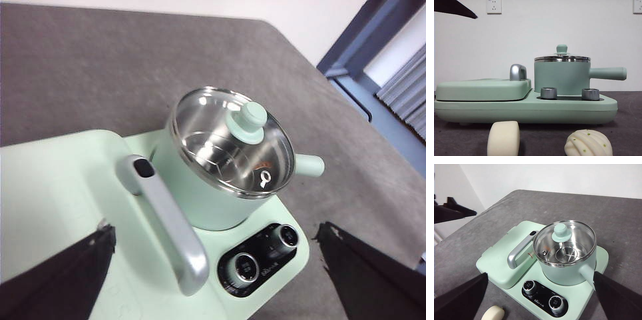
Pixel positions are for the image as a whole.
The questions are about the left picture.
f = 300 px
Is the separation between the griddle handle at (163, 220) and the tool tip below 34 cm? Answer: yes
